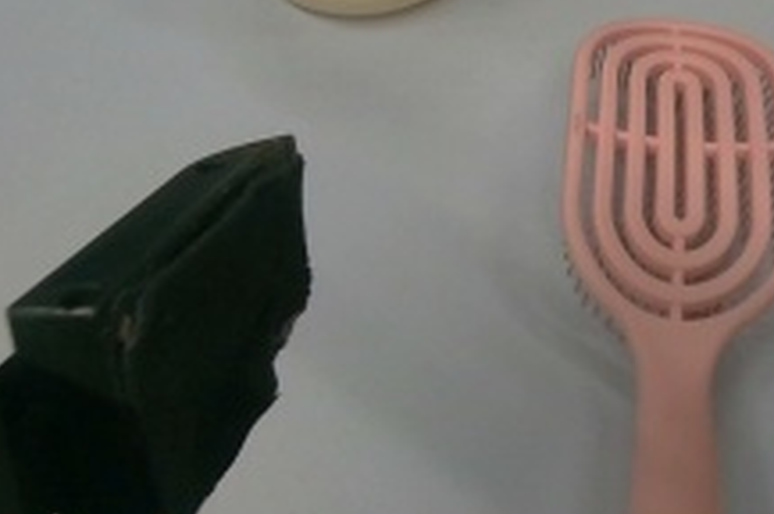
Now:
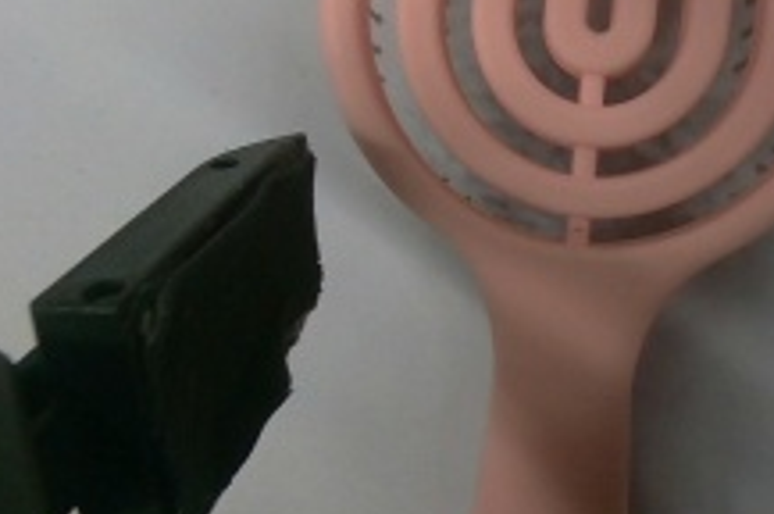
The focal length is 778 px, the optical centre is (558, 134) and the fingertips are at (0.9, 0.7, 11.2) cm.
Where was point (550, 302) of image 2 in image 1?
[665, 350]
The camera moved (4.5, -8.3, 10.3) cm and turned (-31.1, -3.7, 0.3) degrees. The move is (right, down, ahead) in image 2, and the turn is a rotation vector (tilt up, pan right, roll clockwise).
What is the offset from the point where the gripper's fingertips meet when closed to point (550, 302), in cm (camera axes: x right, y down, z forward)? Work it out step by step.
In image 1: (665, 350)
Lens distortion: small
Corrected for the turn = (665, 350) rotated by (31.1, 3.7, -0.3) degrees = (718, -84)
Parallax in y = -84 − 302 = -386 px
Pixels from centre = -84 − 134 = -218 px
Depth = (focal length × move down − pixels from centre × move ahead) ÷ parallax = (778 × (-8.3) − (-218) × 10.3) ÷ (-386) = (-6457.4 − (-2245.4)) ÷ (-386) = -4212 ÷ (-386) = 10.9 cm
Right of the camera = (x − centre x) × depth ÷ focal length = (550 − 558) × 10.9 ÷ 778 = -0.1 cm
Down from the camera = (y − centre y) × depth ÷ focal length = (302 − 134) × 10.9 ÷ 778 = 2.4 cm
Offset = (right, down, depth) − fingertips = (-0.1, 2.4, 10.9) − (0.9, 0.7, 11.2) = (-1.0, 1.7, -0.3) cm
Between the fingers? maybe
